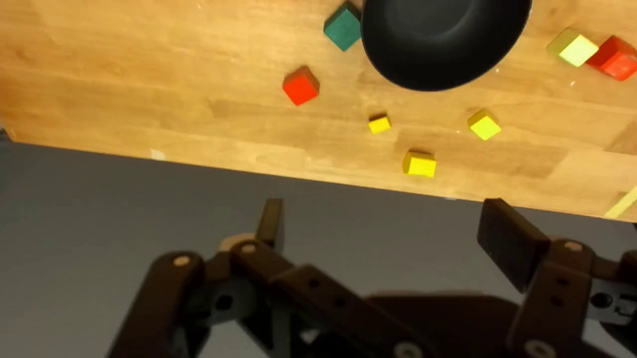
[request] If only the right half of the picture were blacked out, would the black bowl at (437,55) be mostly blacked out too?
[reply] Yes
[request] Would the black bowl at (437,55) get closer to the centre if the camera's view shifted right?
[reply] Yes
